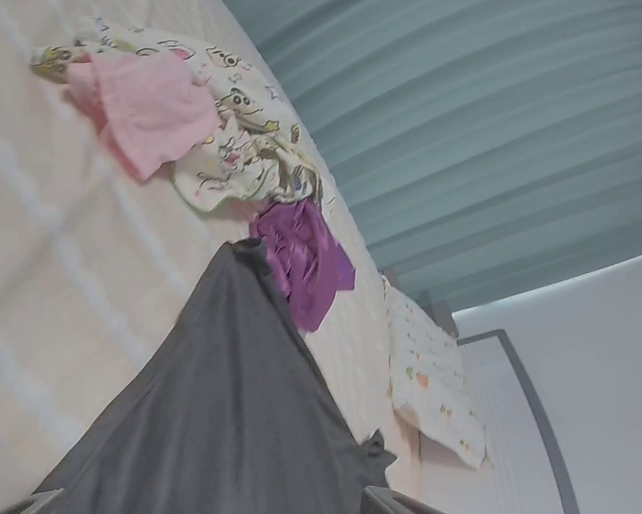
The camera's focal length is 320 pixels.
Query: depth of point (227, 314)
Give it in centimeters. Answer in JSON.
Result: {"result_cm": 28.3}
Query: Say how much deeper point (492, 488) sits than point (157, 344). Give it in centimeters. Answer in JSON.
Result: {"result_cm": 52.9}
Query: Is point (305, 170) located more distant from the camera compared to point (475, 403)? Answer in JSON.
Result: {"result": false}
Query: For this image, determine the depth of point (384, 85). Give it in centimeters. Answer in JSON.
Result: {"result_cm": 147.3}
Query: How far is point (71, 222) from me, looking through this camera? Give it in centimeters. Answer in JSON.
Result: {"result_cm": 17.1}
